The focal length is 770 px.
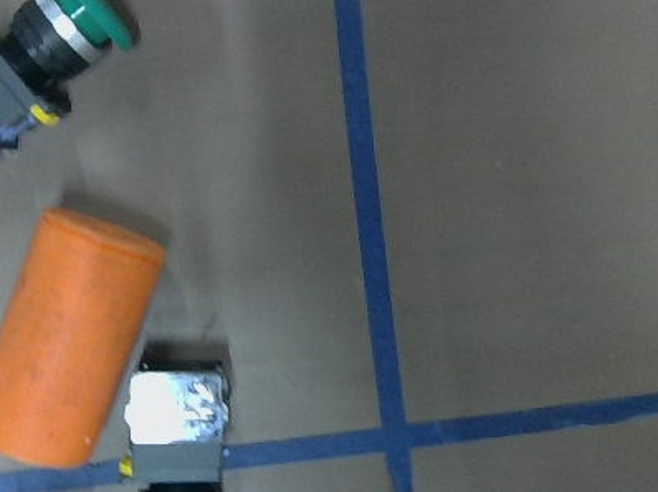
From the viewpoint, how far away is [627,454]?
31.9 centimetres

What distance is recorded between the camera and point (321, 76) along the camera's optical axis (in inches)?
11.69

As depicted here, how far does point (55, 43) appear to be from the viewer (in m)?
0.253

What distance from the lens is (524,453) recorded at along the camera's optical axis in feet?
1.034

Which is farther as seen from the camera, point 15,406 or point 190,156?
point 190,156

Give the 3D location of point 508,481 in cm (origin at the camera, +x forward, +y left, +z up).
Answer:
(31.5, -7.2, -9.6)

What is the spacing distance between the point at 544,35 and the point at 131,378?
21.0 centimetres

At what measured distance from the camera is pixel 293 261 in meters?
0.300

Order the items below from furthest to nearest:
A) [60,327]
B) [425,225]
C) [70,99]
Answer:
1. [425,225]
2. [70,99]
3. [60,327]

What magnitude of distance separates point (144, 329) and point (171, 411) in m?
0.040

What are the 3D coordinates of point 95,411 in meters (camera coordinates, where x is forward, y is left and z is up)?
(0.261, 0.082, -0.058)

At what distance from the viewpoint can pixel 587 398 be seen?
0.317m

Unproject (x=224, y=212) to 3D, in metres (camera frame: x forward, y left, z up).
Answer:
(0.295, 0.041, 0.013)

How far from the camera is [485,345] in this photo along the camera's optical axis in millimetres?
311

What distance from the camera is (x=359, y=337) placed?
305mm

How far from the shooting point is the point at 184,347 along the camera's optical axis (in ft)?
0.974

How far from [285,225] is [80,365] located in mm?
95

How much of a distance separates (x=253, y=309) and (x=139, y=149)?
7.6cm

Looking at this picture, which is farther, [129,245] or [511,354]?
[511,354]

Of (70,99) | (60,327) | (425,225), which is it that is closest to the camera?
(60,327)

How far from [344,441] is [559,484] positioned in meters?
0.090

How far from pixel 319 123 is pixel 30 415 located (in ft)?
0.493

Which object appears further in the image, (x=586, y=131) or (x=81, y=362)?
(x=586, y=131)
